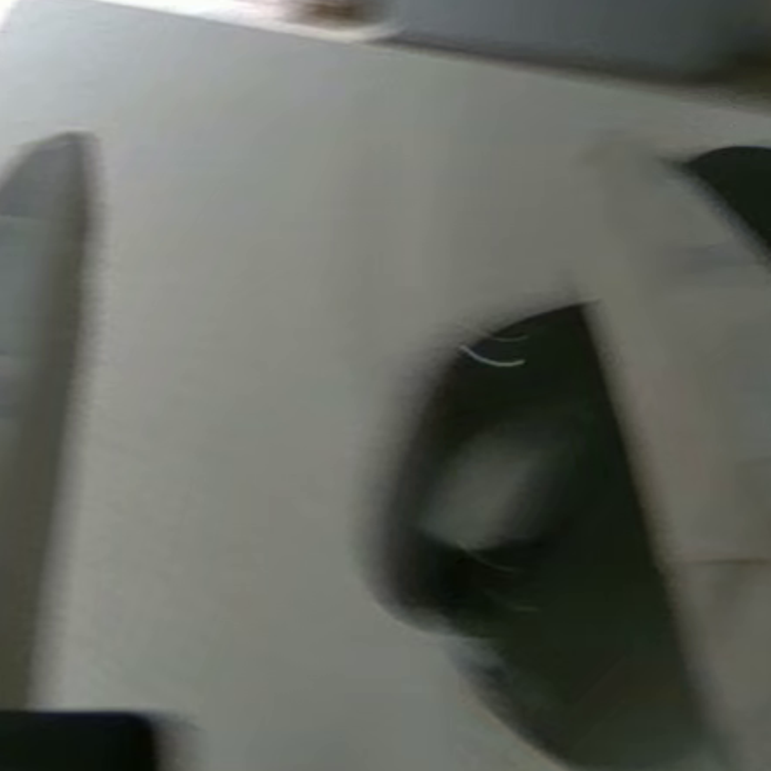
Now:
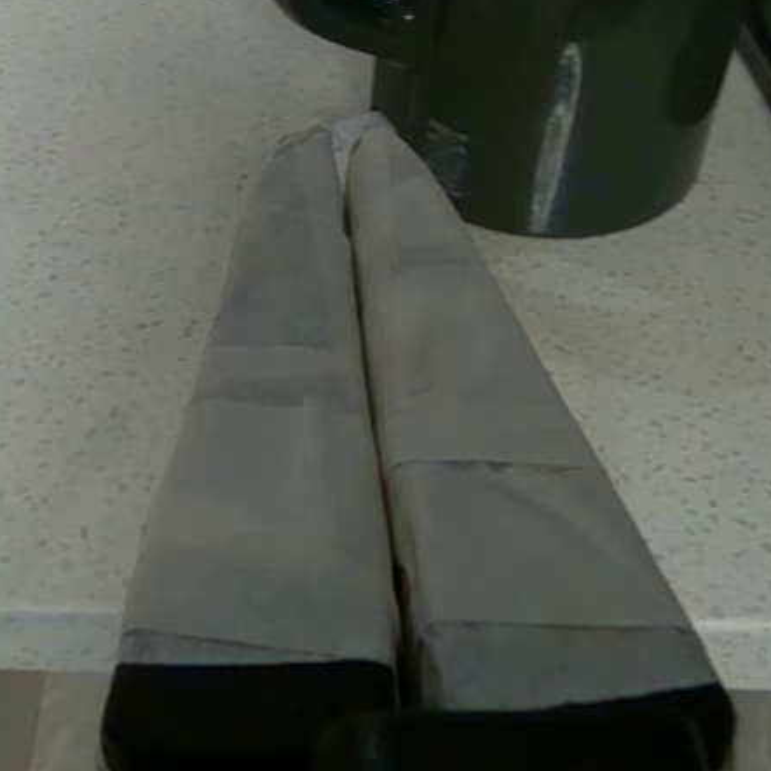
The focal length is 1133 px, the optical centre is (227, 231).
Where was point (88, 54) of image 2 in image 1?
[197, 391]
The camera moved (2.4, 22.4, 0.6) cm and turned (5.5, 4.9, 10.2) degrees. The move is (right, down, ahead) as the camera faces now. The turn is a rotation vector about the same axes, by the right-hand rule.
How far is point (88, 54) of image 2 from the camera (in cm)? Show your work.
Same point in image 1: (197, 391)
Lens distortion: small
Without the rotation = (197, 391) rotated by (-5.5, -4.9, -10.2) degrees = (138, 516)
Shift in y = 516 - 54 = 462 px
Pixels from centre = 516 - 231 = 285 px
Depth = (focal length · move down - pixels from centre · move ahead) / shift = (1133 · 22.4 - 285 · 0.6) / 462 = (25379.2 - 171) / 462 = 25208.2 / 462 = 54.6 cm
